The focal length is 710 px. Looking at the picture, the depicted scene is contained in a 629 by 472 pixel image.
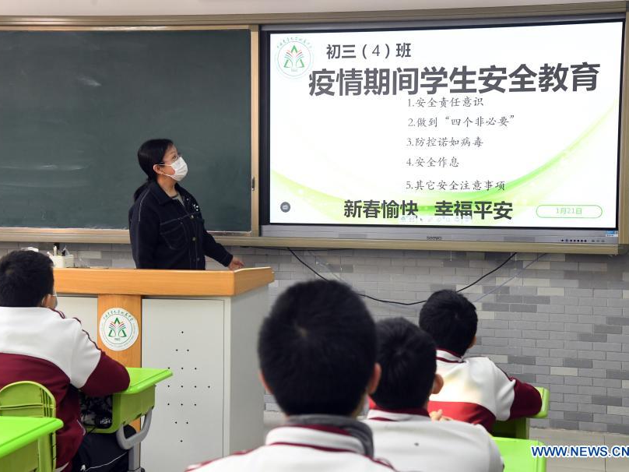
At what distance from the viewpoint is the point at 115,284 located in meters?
3.03

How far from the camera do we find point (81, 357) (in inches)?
85.2

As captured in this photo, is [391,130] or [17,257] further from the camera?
[391,130]

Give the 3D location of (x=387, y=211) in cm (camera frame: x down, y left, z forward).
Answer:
(-15, -44, 430)

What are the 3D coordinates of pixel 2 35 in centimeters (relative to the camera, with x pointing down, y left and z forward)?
(-131, 204, 460)

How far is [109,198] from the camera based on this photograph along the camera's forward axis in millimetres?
4589

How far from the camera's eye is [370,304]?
14.6ft

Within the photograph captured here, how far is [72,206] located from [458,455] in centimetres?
379

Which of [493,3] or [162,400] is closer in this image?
[162,400]

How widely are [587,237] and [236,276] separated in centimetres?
216

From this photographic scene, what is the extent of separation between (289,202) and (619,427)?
7.72 ft

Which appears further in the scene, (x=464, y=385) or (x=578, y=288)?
(x=578, y=288)

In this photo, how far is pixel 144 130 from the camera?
14.9 feet

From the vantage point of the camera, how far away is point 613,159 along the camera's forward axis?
3.99 metres

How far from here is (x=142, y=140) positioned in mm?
4549

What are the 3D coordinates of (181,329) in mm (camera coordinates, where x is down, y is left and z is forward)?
(400, 565, 3011)

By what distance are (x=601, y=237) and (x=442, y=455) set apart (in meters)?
3.03

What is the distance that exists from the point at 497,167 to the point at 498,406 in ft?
7.58

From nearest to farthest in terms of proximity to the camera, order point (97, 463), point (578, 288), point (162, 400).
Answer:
point (97, 463), point (162, 400), point (578, 288)

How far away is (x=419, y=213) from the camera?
4.27 metres

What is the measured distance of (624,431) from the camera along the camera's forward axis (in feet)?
13.6

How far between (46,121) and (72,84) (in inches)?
11.7

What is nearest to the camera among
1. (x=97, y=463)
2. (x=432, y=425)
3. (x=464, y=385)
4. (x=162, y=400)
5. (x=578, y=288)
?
(x=432, y=425)
